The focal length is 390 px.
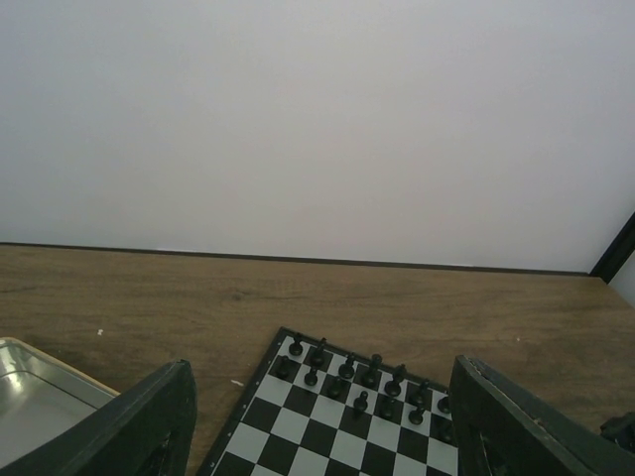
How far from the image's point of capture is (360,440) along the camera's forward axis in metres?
0.397

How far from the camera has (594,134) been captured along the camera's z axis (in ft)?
2.126

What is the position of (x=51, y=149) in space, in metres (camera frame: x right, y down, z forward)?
(-0.372, -0.127, 0.529)

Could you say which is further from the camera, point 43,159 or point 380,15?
point 43,159

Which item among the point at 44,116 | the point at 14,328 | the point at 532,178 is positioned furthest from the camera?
the point at 532,178

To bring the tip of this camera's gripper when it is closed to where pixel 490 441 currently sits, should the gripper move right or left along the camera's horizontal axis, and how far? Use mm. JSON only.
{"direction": "right", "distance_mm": 33}

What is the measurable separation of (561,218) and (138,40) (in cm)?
76.8

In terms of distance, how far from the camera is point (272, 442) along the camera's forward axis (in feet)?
1.247

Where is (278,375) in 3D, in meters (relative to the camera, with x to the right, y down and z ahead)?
(-0.050, 0.154, 0.445)

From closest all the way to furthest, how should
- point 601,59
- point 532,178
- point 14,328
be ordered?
point 14,328 → point 601,59 → point 532,178

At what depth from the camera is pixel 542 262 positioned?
0.807 m

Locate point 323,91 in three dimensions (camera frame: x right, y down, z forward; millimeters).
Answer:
(3, -209, 542)

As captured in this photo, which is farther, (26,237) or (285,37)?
(26,237)

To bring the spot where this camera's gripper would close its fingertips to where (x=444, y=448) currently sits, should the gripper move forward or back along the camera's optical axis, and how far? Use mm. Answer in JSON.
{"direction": "forward", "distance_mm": 311}

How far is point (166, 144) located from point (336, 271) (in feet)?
1.079

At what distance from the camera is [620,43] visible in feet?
1.857

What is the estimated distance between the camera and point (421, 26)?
0.511 meters

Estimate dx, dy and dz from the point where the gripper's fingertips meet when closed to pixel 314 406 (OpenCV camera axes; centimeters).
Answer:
(-0.9, 14.4, 32.6)

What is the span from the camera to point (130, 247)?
0.637 m

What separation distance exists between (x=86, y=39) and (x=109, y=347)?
37.1cm

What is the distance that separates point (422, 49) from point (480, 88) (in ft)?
0.374

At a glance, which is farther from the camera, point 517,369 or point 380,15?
point 517,369

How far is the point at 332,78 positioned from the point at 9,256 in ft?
1.717

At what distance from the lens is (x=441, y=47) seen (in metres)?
0.531

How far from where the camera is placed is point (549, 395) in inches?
20.18

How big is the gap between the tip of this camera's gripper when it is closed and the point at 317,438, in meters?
0.339

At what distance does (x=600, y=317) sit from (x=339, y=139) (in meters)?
0.554
